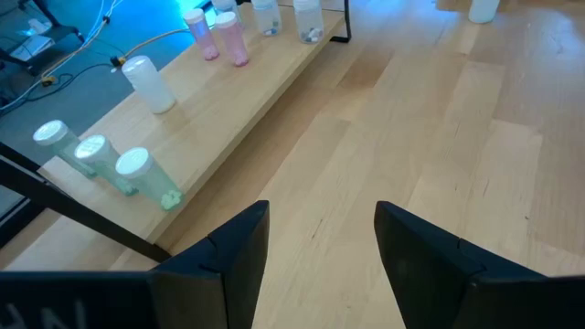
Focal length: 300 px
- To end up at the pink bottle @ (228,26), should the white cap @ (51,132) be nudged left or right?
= right
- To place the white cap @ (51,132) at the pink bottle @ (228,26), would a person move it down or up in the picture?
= up
